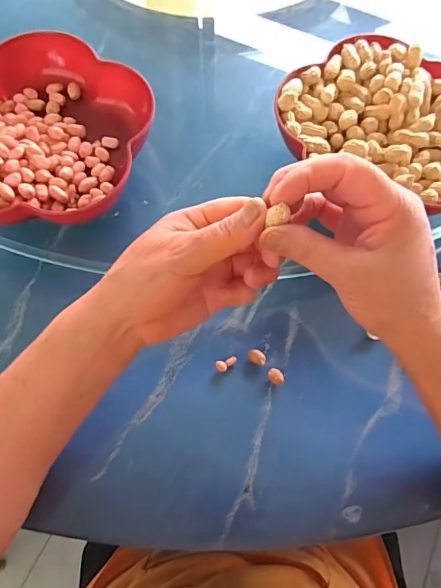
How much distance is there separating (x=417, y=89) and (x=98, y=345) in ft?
1.06

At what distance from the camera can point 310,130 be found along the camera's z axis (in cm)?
37.5

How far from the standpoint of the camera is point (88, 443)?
0.33 metres

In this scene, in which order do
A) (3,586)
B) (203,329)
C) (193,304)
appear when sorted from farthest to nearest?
(3,586)
(203,329)
(193,304)

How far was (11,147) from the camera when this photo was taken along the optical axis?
0.37 meters

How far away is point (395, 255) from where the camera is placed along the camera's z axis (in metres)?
0.23

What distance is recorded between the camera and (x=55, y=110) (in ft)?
1.35

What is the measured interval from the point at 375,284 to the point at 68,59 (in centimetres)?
32.8

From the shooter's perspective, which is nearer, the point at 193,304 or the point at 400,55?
the point at 193,304

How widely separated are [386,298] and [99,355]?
17.5 centimetres

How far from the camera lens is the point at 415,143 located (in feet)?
1.22

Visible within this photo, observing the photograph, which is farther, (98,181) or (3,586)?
(3,586)

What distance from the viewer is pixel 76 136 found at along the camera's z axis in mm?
400

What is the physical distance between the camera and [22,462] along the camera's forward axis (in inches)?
10.95

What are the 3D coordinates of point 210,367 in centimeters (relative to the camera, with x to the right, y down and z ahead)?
(-0.7, 6.3, 36.1)

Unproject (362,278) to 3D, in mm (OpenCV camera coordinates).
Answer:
(78, -6, 240)

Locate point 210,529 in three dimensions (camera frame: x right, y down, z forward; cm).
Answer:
(-0.7, 17.4, 31.0)

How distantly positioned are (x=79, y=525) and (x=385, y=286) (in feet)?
0.86

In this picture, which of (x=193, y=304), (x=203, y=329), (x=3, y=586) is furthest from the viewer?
(x=3, y=586)

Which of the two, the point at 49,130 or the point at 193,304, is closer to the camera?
the point at 193,304

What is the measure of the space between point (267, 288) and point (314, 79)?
0.18 meters

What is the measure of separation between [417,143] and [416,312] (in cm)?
19.1

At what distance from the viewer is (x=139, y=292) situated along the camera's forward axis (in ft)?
0.87
